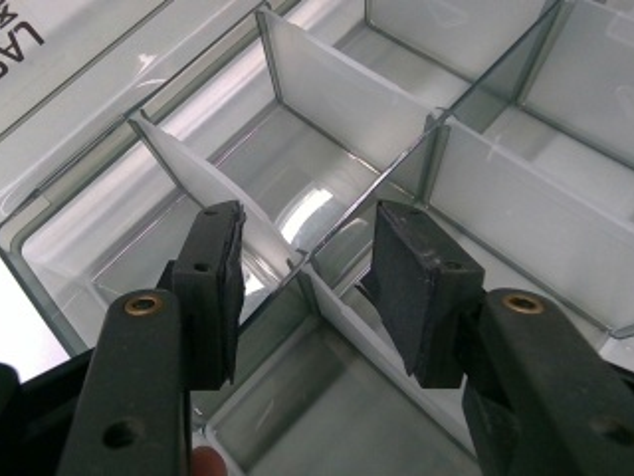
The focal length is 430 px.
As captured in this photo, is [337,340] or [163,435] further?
[337,340]

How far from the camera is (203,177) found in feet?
0.36

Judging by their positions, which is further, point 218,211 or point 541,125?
point 541,125

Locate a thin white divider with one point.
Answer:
[201, 179]

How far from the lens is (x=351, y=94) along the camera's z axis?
0.12 m

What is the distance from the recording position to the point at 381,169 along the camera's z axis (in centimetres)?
14.7

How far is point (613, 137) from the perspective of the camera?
0.450ft

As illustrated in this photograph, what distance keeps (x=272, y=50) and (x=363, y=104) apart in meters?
0.04

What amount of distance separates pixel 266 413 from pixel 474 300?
0.08 meters

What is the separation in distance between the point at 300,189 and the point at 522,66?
75 millimetres

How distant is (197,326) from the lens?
6.6cm

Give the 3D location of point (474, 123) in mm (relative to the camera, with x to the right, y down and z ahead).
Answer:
(46, -34, 132)

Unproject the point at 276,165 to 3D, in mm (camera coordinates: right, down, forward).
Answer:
(-15, -26, 152)

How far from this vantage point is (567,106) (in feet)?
0.46

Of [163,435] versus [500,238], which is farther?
[500,238]

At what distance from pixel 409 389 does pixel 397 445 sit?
0.048 feet

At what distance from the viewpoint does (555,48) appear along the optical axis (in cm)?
12.7

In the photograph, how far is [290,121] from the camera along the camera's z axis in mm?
159
